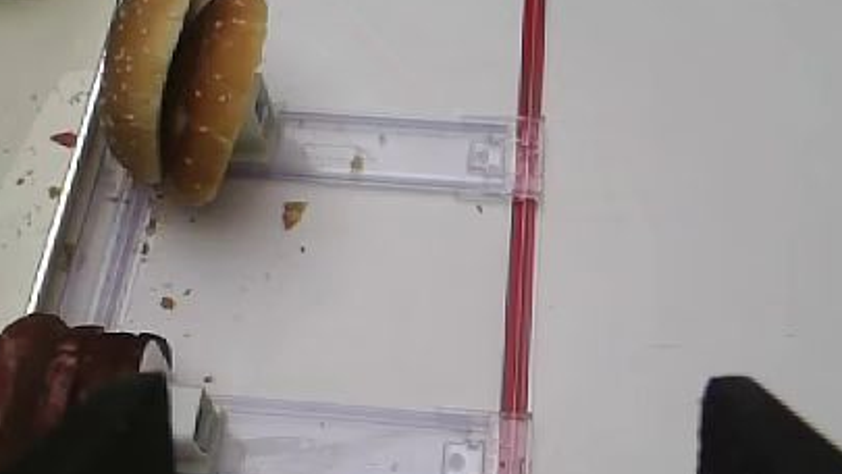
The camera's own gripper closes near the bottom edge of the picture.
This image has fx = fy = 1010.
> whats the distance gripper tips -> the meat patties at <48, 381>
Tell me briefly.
Looks like 25.3 centimetres.
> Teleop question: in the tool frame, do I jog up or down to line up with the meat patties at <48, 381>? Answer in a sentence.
It's down in the gripper's frame.
